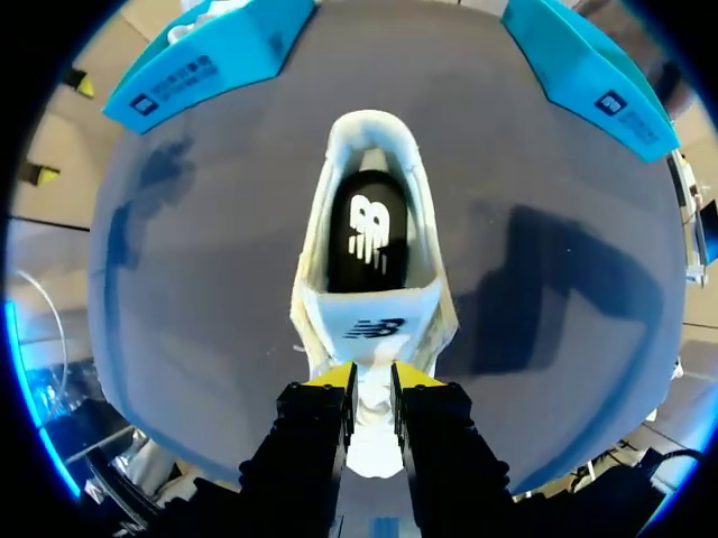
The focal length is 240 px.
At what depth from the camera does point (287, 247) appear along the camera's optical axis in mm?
219

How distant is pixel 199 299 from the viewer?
0.728 ft

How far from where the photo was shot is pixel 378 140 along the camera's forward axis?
110 mm

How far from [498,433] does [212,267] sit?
0.389m

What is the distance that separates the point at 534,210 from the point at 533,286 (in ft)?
0.278

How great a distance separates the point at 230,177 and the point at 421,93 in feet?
0.813

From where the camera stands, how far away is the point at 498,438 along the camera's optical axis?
209mm

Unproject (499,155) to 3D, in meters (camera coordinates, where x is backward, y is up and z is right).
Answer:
(-0.214, 0.136, 0.140)

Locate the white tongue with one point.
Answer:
[376,331]

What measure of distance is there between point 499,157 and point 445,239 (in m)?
0.122

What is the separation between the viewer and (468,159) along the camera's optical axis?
21.5 cm

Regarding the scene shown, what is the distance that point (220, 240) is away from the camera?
0.222 m

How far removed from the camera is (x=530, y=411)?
0.684 feet

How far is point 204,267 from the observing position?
22.2 centimetres

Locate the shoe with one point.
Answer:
[325, 270]

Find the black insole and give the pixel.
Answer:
(365, 229)

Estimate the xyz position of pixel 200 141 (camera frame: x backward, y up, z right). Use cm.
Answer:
(-22.6, 19.1, -24.8)
